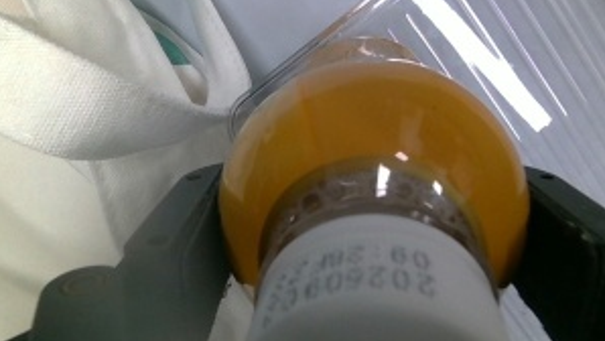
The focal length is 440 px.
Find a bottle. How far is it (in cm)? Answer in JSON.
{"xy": [374, 189], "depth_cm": 7.2}
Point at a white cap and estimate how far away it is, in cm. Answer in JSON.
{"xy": [380, 333], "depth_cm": 5.3}
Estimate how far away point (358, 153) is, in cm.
7.6
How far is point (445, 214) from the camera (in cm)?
7.1
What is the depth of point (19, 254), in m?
0.24
